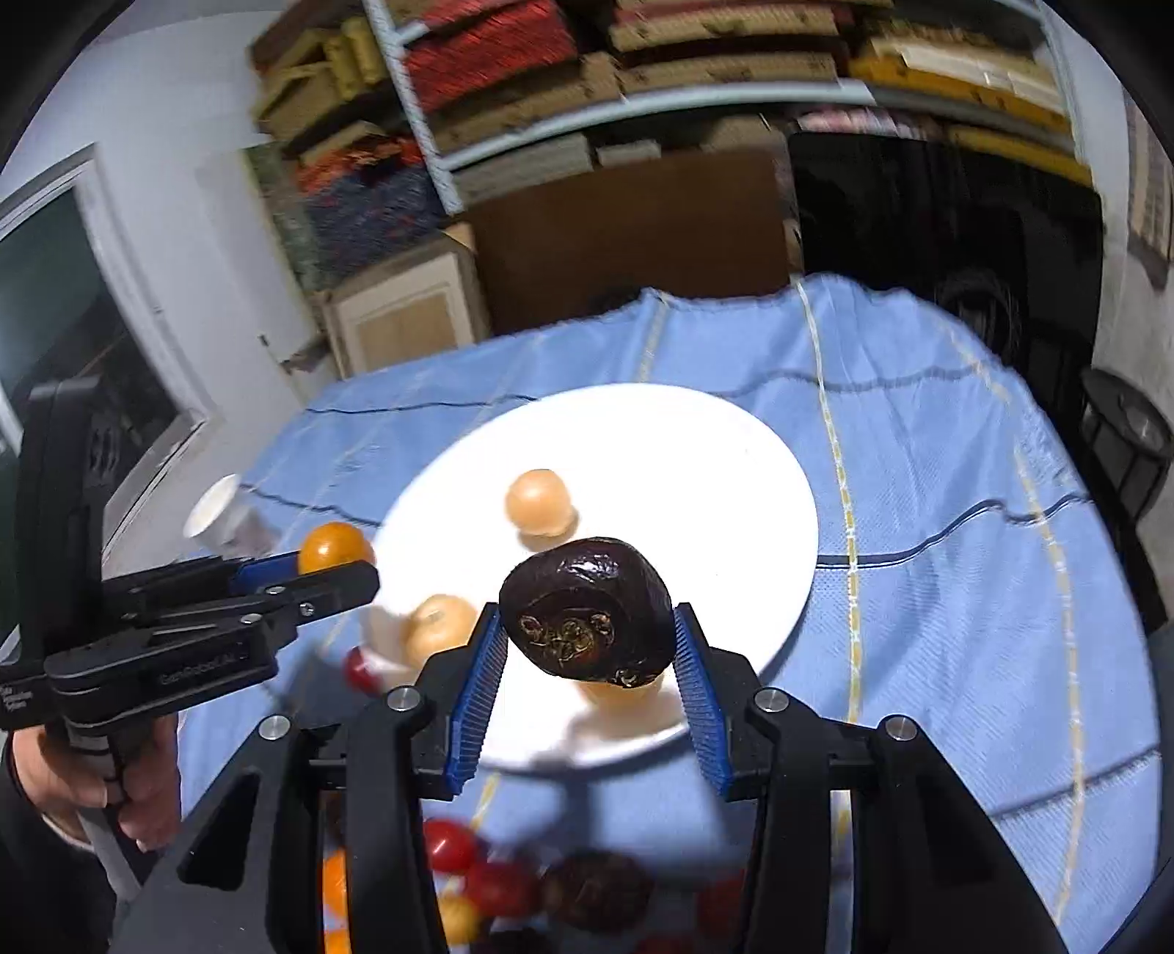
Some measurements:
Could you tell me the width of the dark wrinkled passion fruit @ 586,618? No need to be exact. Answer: 4 centimeters
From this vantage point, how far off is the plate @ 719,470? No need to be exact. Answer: 27 centimeters
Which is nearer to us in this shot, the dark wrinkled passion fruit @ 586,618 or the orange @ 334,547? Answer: the dark wrinkled passion fruit
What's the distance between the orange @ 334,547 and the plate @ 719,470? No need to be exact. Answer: 22 centimeters
